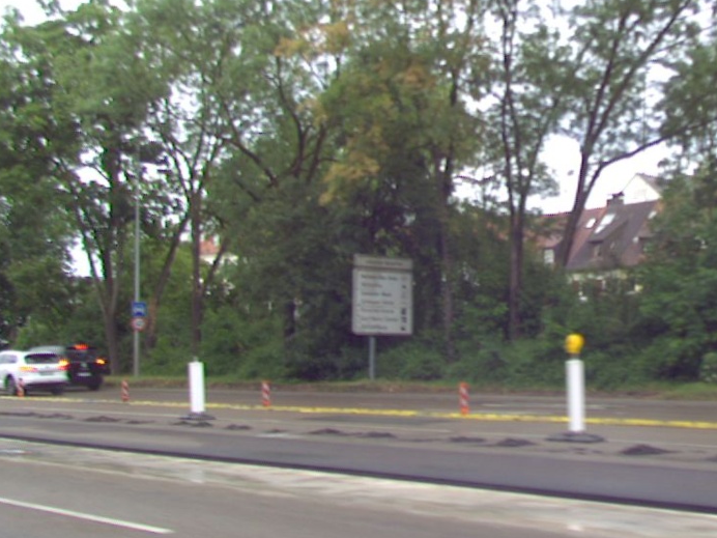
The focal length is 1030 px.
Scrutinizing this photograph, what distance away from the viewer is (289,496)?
1191 cm

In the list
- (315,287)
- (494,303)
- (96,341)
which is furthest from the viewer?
(96,341)

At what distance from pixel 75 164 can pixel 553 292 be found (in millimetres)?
28044

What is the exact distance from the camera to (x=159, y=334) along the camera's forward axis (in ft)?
166

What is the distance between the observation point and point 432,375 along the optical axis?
34681 mm

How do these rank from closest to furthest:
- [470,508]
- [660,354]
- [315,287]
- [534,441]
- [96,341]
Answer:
[470,508] < [534,441] < [660,354] < [315,287] < [96,341]

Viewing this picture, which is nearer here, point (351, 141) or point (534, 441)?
point (534, 441)

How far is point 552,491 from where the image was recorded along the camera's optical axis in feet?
36.1

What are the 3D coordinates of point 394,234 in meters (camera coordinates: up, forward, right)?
(1.35, 42.40, 1.54)

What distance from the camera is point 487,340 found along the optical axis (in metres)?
33.5

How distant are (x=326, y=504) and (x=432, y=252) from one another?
25.4 metres

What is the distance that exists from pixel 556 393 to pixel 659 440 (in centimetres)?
1332

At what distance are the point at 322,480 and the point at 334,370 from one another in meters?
24.8

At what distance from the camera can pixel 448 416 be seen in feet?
81.7

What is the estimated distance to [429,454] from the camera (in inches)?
607

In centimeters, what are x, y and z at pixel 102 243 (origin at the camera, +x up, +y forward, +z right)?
(106, 4903, -1140)

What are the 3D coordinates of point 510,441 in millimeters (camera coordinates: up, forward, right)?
(-2794, 16986, 2553)

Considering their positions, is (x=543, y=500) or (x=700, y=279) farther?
(x=700, y=279)

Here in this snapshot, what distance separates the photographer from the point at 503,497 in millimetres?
11092

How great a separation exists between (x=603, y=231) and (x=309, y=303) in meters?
46.6

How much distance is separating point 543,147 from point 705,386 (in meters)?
11.5

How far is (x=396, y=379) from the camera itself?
35.5m

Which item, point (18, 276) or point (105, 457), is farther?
point (18, 276)
